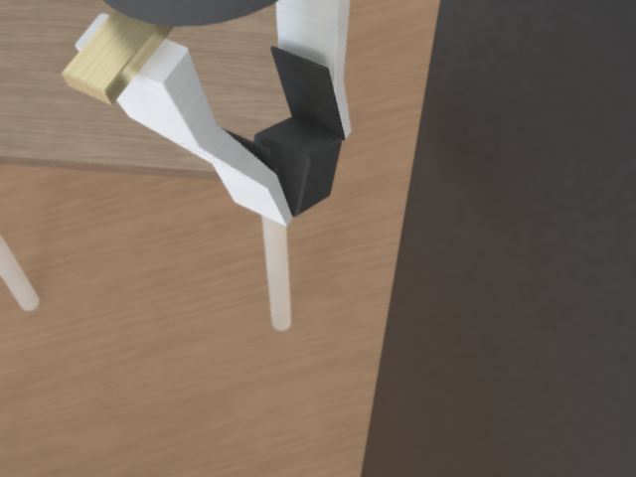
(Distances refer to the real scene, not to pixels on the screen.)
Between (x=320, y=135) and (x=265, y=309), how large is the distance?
1.143 metres

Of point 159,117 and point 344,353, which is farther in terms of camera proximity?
point 344,353

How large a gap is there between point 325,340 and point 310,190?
112.6 cm

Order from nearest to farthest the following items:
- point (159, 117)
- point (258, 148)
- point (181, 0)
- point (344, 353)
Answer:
point (181, 0), point (159, 117), point (258, 148), point (344, 353)

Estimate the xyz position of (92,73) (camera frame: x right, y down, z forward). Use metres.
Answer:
(-0.055, -0.040, 0.241)

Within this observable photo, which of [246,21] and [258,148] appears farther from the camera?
[246,21]

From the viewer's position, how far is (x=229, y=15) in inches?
9.39

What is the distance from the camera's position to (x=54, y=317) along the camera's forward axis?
148.3 cm

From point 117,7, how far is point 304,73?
0.102 m

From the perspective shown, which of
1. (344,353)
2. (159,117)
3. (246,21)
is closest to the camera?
(159,117)

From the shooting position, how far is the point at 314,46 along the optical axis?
331mm

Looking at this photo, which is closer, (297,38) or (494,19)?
(494,19)

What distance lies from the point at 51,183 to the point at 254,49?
1.926 ft

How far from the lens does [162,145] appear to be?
1.079 metres

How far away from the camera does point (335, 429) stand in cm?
140.6

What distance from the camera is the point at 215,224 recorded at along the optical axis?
5.110 feet

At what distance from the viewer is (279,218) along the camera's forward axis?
34.7 centimetres

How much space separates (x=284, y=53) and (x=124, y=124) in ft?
2.581

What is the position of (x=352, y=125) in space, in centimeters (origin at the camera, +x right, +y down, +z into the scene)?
(5.7, -18.6, 164.4)

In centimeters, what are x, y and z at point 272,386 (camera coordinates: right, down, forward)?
(-6.5, 21.3, 143.5)

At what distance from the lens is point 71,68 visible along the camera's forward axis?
0.243 m

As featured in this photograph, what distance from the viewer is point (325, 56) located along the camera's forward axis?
331mm
